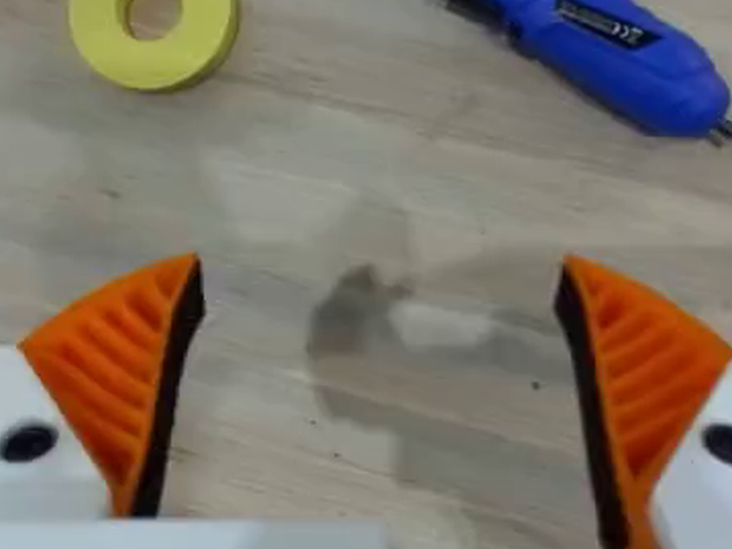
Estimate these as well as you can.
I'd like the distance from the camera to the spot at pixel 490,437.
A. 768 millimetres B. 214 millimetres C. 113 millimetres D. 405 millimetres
D

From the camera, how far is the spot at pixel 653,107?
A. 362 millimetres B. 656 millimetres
A

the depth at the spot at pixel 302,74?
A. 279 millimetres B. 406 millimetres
B

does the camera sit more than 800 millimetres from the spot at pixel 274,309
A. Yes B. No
B

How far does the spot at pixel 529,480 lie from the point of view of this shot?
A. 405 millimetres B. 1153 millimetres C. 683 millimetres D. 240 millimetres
A

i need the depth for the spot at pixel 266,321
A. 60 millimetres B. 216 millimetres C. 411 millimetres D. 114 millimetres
C

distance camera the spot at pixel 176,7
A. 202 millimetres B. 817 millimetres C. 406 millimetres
C

